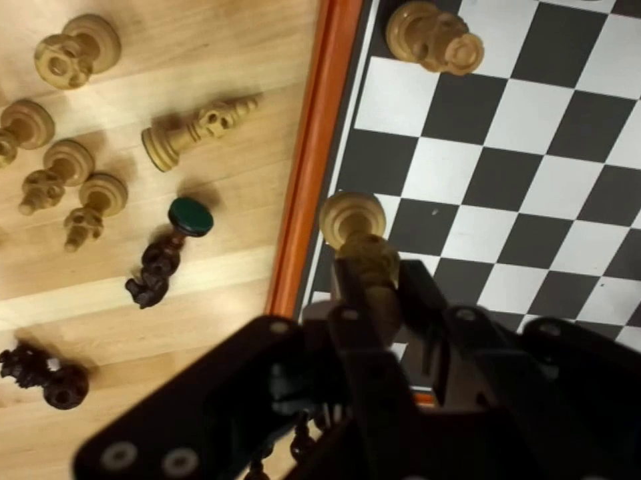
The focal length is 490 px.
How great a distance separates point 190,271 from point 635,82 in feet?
0.96

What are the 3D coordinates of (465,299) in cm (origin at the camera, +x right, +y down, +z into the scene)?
(10.0, 4.2, 34.8)

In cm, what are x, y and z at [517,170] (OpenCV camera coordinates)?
(11.8, -4.2, 30.2)

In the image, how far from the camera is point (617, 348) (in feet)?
0.38

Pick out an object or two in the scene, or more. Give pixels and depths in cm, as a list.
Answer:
- likely white rook (433, 40): 20.6 cm
- chess board (308, 167): 29.0 cm

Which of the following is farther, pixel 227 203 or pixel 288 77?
pixel 227 203

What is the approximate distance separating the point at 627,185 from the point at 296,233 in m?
0.21

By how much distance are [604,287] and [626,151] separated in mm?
101

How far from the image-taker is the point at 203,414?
0.291 feet

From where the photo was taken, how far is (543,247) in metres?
0.33

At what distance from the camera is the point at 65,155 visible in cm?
27.8

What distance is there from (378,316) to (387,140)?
0.16 meters

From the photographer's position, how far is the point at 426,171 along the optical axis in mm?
296

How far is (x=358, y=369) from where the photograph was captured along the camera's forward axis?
0.318 feet

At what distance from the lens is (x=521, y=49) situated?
0.876 feet

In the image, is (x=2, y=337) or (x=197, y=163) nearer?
(x=197, y=163)

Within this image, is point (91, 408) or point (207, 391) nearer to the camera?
point (207, 391)

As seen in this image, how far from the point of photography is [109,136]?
28.6 centimetres
